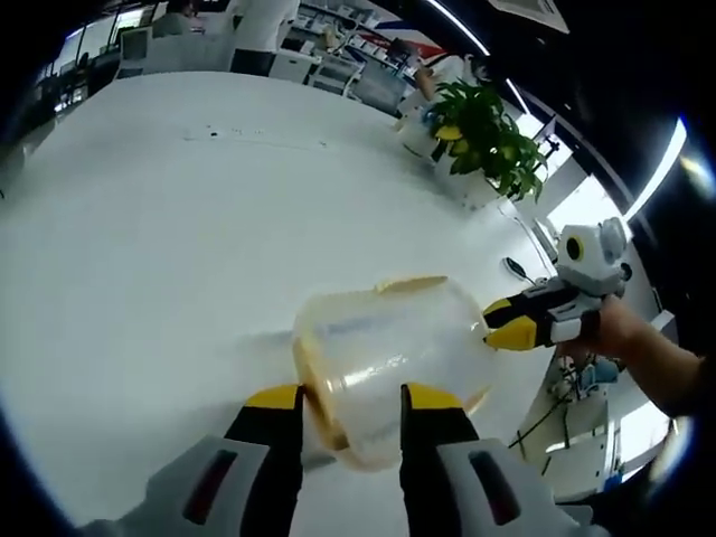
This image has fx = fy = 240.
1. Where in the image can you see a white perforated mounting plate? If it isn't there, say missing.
missing
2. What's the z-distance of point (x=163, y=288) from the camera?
15.0 cm
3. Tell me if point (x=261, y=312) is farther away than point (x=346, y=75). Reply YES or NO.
NO
